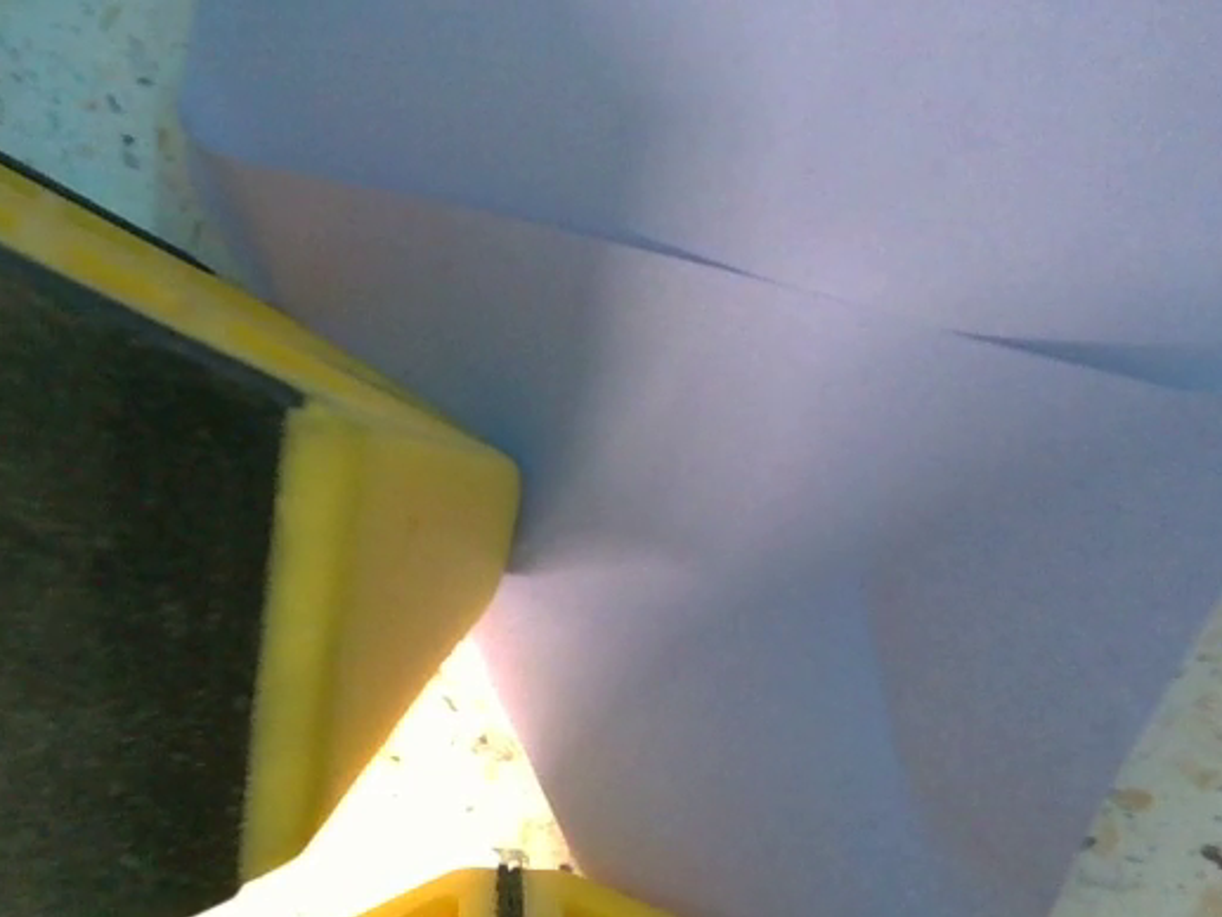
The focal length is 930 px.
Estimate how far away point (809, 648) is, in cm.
8.1
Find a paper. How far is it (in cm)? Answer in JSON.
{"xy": [863, 584], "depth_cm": 7.7}
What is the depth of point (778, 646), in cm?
8.2
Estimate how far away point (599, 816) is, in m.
0.097
